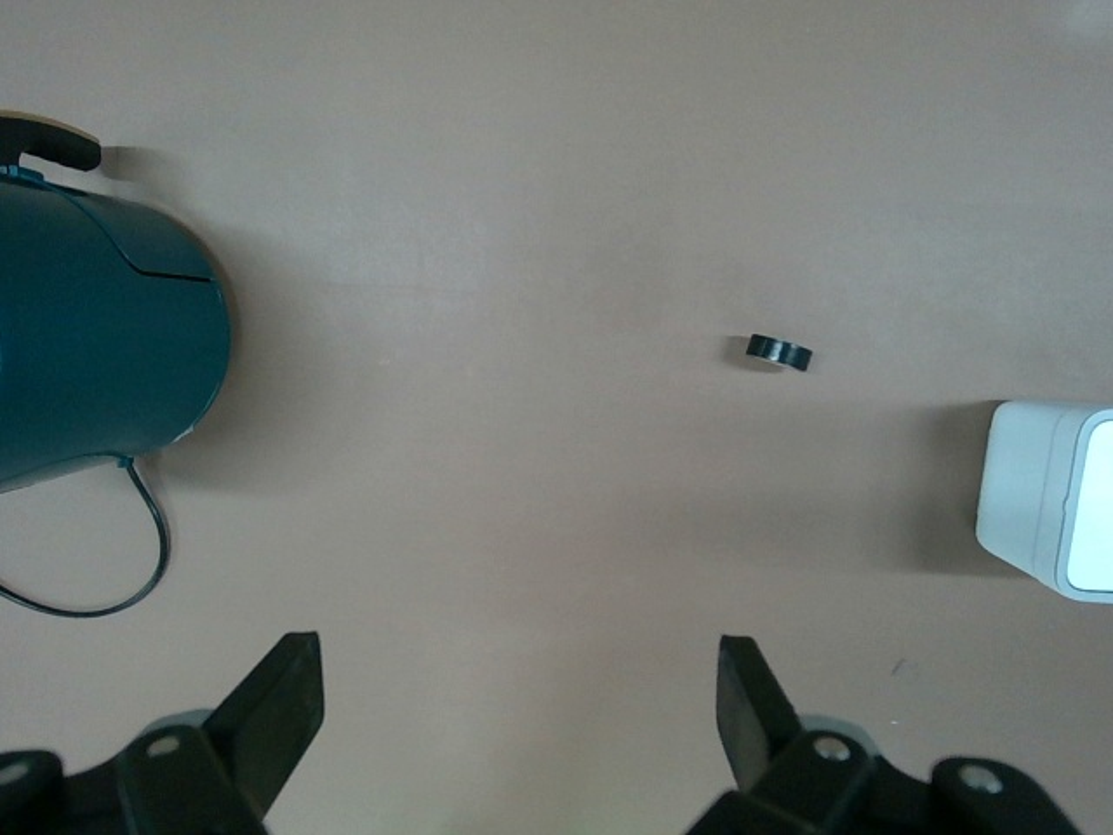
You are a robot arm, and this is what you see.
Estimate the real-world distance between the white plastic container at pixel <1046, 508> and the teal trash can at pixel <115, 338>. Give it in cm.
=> 69.6 cm.
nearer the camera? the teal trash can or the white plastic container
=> The teal trash can.
